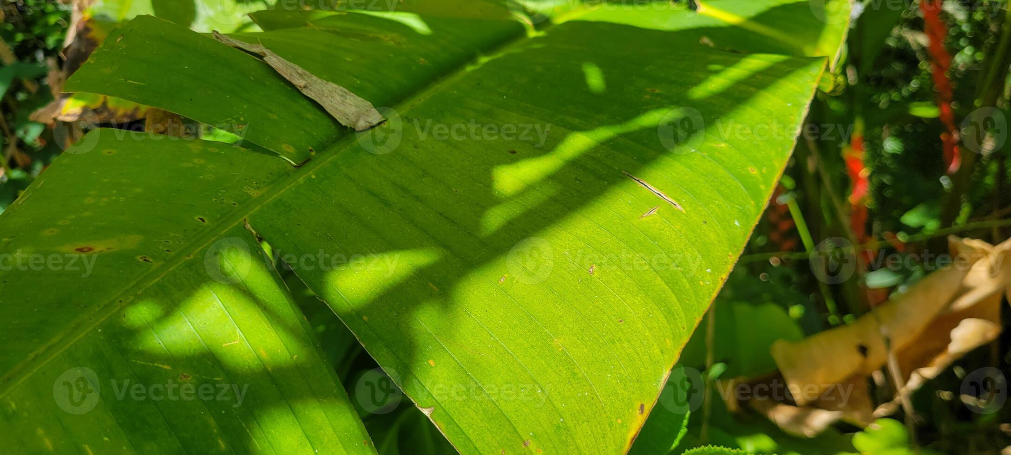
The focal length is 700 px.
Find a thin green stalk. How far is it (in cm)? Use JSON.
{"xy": [808, 251], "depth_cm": 52.7}
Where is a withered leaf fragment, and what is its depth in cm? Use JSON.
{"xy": [316, 88], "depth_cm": 30.4}
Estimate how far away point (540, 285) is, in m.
0.240
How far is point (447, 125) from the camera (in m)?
0.304
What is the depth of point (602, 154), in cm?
28.8
